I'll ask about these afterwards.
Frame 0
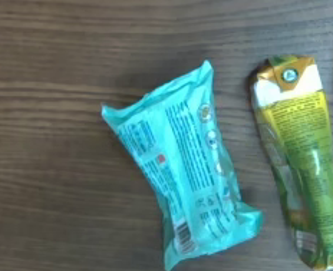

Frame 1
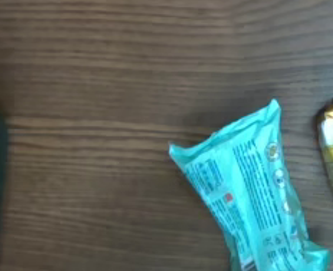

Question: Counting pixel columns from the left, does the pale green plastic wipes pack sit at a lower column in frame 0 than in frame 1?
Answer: yes

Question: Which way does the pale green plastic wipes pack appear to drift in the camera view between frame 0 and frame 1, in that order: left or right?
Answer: right

